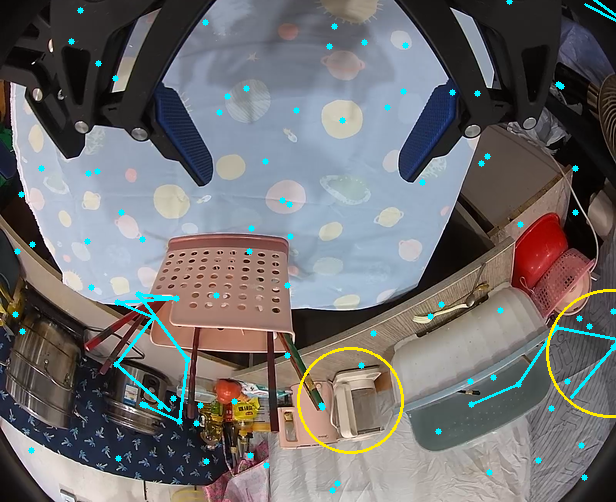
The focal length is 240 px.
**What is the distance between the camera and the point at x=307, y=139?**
24.6 cm

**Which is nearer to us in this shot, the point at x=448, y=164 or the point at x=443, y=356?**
the point at x=448, y=164

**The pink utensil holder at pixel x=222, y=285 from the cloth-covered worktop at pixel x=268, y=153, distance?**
16.1 cm

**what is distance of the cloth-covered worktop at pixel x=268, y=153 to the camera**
25.3 cm

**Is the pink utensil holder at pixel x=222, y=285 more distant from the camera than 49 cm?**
no

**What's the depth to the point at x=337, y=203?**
30.7 cm

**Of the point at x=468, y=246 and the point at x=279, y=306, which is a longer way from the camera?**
the point at x=468, y=246

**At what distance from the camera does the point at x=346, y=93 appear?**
21.1 cm

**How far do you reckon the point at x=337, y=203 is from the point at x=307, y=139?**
9.6 cm

